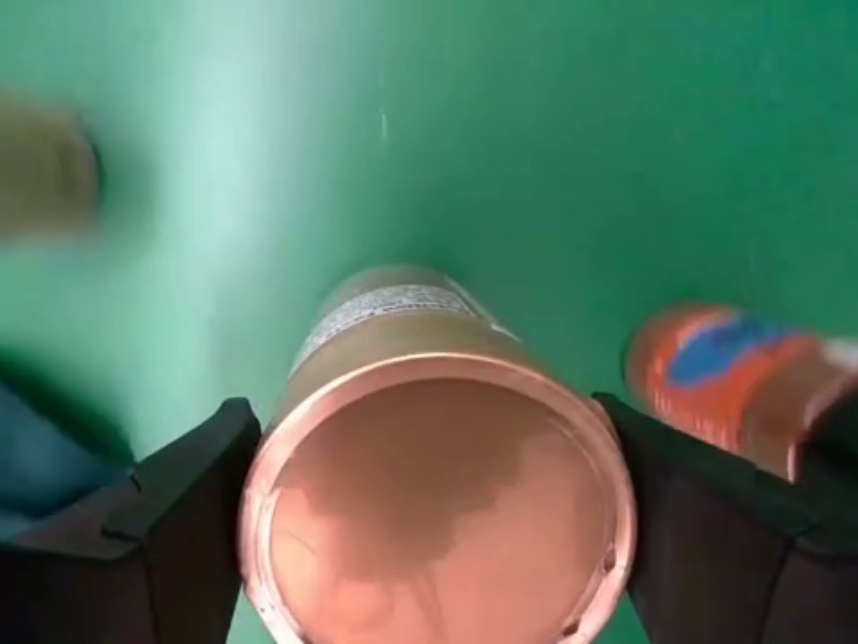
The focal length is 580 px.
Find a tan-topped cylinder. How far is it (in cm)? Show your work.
Location: (437, 512)
Edge pixels: (258, 455), (619, 455)
Size in pixels = 619 - 258 = 361 px
Actual size ≈ 5.1 cm
Distance = focal length * actual size / size in pixels = 580 * 5.1 / 361 = 8.2 cm
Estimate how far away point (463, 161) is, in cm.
19.5
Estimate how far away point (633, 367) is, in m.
0.204
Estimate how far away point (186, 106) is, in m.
0.187
